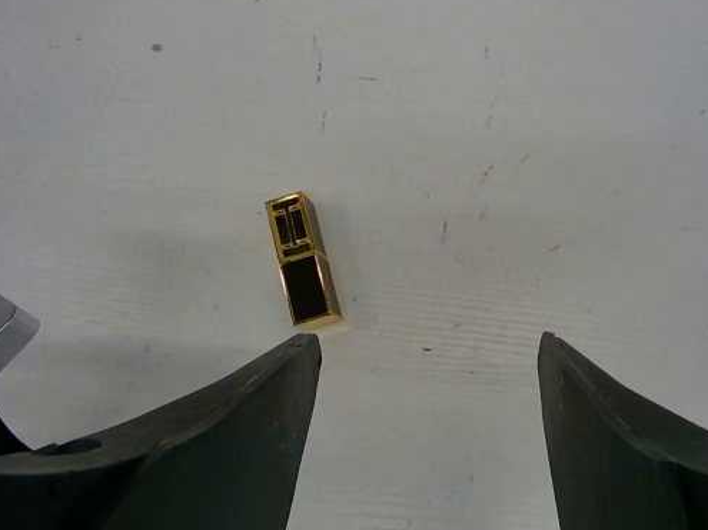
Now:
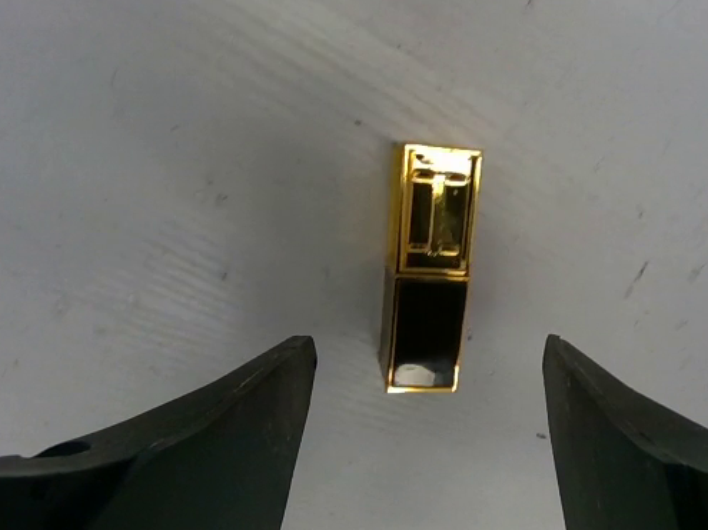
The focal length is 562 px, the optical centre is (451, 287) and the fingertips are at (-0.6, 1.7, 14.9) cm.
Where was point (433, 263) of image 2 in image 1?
[297, 250]
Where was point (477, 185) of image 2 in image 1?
[305, 206]
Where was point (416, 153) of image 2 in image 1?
[271, 204]
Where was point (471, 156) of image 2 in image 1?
[297, 195]
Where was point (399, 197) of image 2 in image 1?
[270, 226]
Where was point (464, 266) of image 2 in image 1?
[312, 246]
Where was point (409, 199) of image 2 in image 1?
[275, 225]
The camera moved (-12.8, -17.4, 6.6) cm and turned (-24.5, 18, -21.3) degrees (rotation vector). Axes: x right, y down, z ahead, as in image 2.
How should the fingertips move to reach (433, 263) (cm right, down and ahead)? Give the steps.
Match in image 1: (297, 250)
Lens distortion: small
Without the rotation = (297, 250) rotated by (24.5, -18, 21.3) degrees = (123, -159)
Parallax in y = -159 - 263 = -422 px
Pixels from centre = -159 - 287 = -446 px
Depth = (focal length * move down - pixels from centre * move ahead) / parallax = (562 * (-17.4) - (-446) * 6.6) / (-422) = (-9778.8 - (-2943.6)) / (-422) = -6835.2 / (-422) = 16.2 cm
Right of the camera = (x - centre x) * depth / focal length = (433 - 451) * 16.2 / 562 = -0.5 cm
Down from the camera = (y - centre y) * depth / focal length = (263 - 287) * 16.2 / 562 = -0.7 cm
From the fingertips = (right, down, depth) - fingertips = (-0.5, -0.7, 16.2) - (-0.6, 1.7, 14.9) = (0.1, -2.4, 1.3) cm
Between the fingers? no
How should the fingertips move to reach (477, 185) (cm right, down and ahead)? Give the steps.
Match in image 1: (305, 206)
Lens distortion: small
Without the rotation = (305, 206) rotated by (24.5, -18, 21.3) degrees = (149, -221)
Parallax in y = -221 - 185 = -406 px
Pixels from centre = -221 - 287 = -508 px
Depth = (focal length * move down - pixels from centre * move ahead) / parallax = (562 * (-17.4) - (-508) * 6.6) / (-406) = (-9778.8 - (-3352.8)) / (-406) = -6426 / (-406) = 15.8 cm
Right of the camera = (x - centre x) * depth / focal length = (477 - 451) * 15.8 / 562 = 0.7 cm
Down from the camera = (y - centre y) * depth / focal length = (185 - 287) * 15.8 / 562 = -2.9 cm
From the fingertips = (right, down, depth) - fingertips = (0.7, -2.9, 15.8) - (-0.6, 1.7, 14.9) = (1.3, -4.6, 0.9) cm
Between the fingers? no
